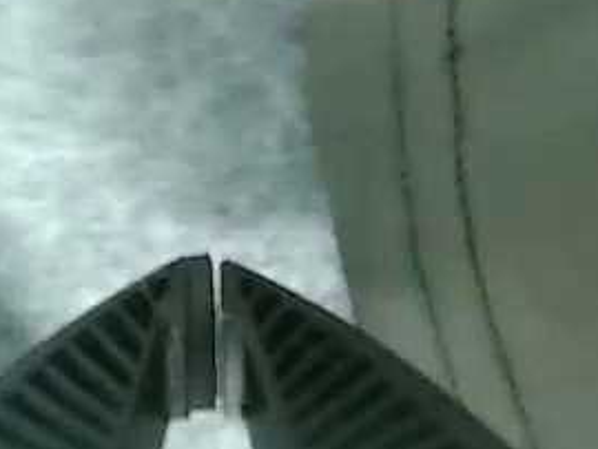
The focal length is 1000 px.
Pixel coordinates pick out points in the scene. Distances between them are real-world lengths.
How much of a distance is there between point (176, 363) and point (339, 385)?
2.3 centimetres

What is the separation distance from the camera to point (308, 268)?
13.7 centimetres

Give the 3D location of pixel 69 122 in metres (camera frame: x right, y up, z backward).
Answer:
(-0.030, 0.013, -0.130)

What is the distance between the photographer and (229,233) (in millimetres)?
136

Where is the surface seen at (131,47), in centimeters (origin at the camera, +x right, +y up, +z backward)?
(-2.2, 2.3, -12.6)

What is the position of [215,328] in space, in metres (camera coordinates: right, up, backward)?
(-0.011, -0.013, -0.131)

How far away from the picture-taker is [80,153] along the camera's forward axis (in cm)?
13.2

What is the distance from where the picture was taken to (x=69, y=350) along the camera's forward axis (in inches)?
4.32

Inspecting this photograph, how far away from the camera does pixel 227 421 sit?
14.2 cm

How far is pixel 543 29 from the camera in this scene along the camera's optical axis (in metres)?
0.126

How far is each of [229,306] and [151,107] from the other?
1.10 inches

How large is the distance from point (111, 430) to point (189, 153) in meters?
0.043

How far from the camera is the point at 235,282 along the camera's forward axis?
0.416 ft

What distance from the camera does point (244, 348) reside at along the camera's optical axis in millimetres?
119

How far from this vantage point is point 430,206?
135 mm

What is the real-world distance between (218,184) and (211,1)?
0.025 metres
